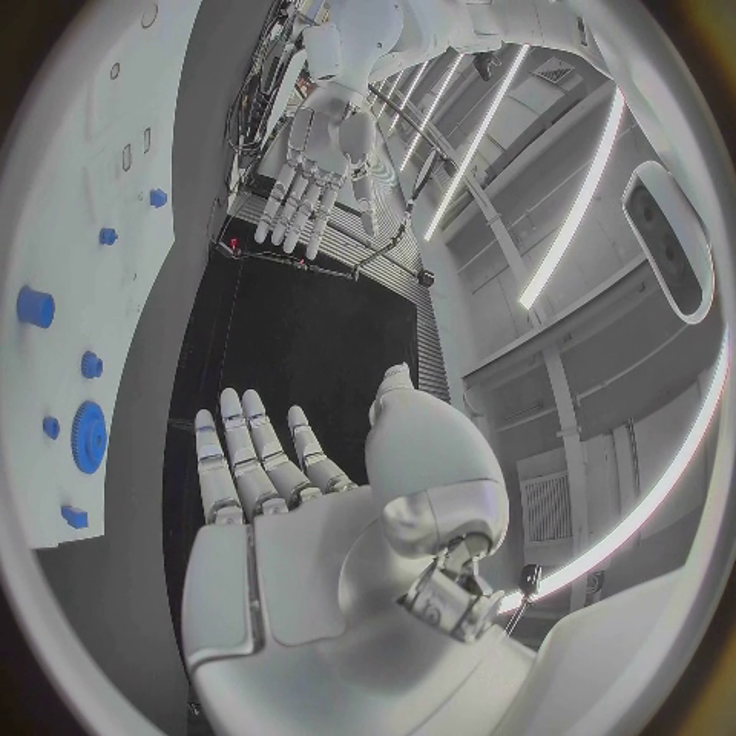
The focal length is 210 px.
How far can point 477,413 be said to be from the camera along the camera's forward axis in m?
2.000

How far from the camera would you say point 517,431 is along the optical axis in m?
2.030

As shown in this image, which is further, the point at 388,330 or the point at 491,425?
the point at 491,425

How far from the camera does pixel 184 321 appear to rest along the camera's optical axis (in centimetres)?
42.4

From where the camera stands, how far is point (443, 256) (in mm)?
2794

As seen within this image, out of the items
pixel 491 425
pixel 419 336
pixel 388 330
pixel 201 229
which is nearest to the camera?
pixel 201 229

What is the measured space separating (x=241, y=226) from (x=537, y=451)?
3.109 m

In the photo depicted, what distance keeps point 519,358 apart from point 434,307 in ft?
3.192

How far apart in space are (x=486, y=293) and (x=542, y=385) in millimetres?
1355

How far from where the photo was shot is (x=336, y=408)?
1.051 meters

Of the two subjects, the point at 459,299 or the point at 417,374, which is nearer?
the point at 417,374

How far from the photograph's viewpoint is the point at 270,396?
860mm

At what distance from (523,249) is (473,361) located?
1635 millimetres

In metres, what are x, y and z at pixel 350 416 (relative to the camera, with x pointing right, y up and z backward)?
(-0.059, -0.210, -1.093)

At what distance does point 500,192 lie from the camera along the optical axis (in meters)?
2.265

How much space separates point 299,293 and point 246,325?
0.308 metres

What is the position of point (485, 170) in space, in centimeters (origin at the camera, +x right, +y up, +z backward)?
(209.7, 266.4, -252.0)

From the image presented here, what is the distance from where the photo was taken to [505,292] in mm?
2414

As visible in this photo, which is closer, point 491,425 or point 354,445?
point 354,445

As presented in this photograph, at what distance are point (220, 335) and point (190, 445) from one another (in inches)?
15.00

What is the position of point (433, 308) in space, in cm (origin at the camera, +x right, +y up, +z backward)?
(73.1, 47.6, -200.3)

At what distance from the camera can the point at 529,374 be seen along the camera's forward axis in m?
1.936

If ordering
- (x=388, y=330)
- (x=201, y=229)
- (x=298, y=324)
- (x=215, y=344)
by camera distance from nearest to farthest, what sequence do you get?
(x=201, y=229), (x=215, y=344), (x=298, y=324), (x=388, y=330)
